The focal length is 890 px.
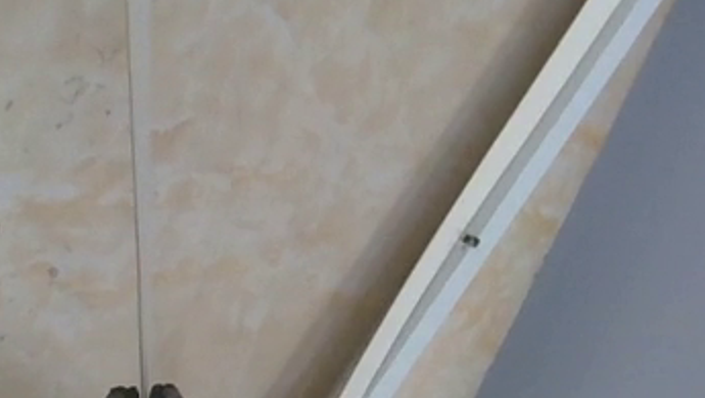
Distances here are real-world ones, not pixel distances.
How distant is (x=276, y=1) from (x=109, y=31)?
0.225 ft

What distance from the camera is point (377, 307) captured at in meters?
0.435

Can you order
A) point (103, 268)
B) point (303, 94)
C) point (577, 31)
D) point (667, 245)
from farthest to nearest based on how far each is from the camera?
point (667, 245)
point (577, 31)
point (303, 94)
point (103, 268)

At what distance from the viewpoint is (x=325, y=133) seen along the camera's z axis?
1.196ft

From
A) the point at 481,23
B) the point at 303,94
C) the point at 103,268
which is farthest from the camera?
the point at 481,23

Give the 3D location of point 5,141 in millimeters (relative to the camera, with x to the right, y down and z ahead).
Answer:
(-107, -18, 260)

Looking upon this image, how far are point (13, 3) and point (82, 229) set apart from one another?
0.267 ft

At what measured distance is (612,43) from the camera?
0.441 metres

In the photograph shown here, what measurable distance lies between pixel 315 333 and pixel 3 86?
201 millimetres

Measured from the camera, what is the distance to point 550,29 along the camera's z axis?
1.469 ft

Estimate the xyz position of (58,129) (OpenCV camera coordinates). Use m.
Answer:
(-0.093, -0.023, 0.272)

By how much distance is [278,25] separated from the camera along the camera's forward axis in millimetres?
325

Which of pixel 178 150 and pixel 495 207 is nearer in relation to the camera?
pixel 178 150

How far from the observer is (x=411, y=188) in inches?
16.46

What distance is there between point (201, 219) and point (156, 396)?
0.679 feet

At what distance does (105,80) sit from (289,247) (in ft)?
0.403

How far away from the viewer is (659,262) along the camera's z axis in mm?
562

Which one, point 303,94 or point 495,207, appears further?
point 495,207

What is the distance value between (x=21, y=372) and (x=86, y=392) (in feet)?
0.108

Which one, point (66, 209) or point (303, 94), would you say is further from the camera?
point (303, 94)

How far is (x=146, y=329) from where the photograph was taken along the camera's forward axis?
1.076 ft

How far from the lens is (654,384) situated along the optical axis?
1.805ft

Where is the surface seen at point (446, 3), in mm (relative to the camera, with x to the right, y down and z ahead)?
(36, -80, 387)
